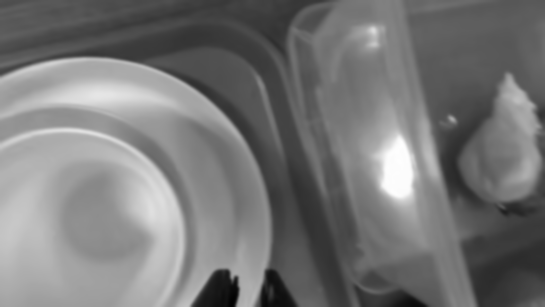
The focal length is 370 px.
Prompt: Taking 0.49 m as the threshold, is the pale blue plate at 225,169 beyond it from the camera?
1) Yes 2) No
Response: 2)

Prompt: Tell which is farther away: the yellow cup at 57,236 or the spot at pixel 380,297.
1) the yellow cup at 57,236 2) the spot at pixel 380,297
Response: 2)

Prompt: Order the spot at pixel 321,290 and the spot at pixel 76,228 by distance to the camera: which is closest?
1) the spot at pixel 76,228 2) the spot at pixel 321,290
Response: 1)

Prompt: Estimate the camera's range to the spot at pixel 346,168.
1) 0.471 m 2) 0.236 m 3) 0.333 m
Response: 2)

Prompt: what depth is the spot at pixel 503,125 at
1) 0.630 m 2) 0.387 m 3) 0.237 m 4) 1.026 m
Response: 3)

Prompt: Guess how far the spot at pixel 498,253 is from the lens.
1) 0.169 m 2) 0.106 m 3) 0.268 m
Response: 3)

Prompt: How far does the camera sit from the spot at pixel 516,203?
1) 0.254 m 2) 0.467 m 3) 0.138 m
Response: 1)

